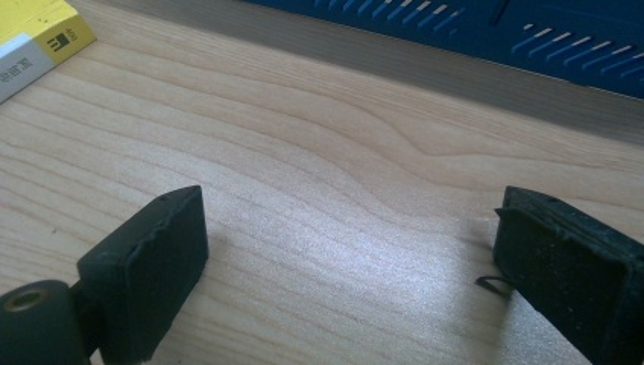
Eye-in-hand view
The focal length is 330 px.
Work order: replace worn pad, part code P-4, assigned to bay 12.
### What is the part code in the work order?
P-4

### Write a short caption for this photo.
Open gripper over a wood-grain tabletop

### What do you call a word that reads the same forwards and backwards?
a palindrome

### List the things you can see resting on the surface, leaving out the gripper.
a yellow and white box-like item, a blue slotted object

### If I'm looking through this camera, how far away is the point near x=37, y=37?
125 mm

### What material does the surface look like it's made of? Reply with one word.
Wood

